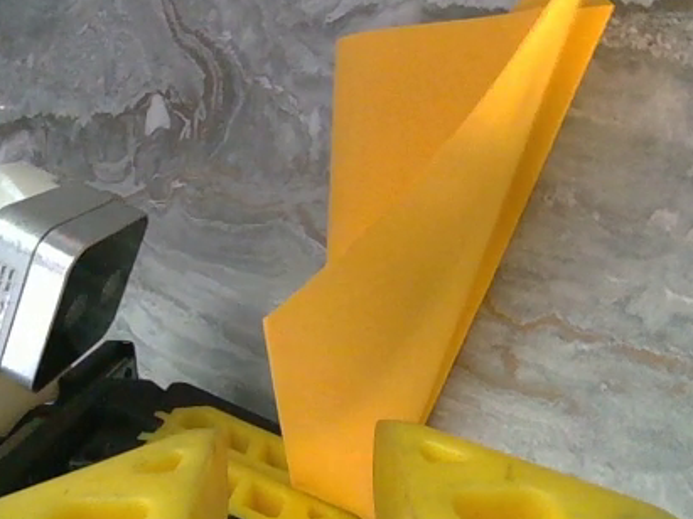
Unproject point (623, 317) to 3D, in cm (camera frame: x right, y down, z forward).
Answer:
(5.7, 1.2, 14.3)

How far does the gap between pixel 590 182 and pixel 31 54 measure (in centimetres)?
37.9

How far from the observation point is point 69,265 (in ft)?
0.463

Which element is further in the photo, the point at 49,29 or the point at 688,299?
the point at 49,29

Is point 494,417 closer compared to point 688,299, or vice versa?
point 688,299

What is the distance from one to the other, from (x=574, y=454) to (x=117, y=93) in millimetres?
259

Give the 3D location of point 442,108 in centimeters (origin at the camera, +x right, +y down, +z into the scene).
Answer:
(2.4, -3.9, 16.8)

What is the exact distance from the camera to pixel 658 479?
139mm

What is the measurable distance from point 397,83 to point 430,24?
1.8 cm

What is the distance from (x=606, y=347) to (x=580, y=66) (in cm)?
6.1

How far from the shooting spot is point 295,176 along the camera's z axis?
21.7cm

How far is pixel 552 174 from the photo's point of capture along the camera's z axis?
15.3cm

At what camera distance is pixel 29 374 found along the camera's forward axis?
5.90 inches

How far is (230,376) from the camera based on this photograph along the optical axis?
0.241m

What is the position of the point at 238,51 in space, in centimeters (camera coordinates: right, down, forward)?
(-4.1, -7.8, 24.0)

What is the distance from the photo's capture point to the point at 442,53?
167mm

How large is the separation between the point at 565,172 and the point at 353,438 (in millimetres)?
83

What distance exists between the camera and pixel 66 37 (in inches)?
14.10

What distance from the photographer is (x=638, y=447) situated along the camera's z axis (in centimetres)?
14.1

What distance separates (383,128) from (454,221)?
0.152 ft

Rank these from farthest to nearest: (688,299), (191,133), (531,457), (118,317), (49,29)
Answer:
(49,29) → (118,317) → (191,133) → (531,457) → (688,299)

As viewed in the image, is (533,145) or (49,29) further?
(49,29)

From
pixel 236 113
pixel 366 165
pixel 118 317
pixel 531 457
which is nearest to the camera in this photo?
pixel 531 457
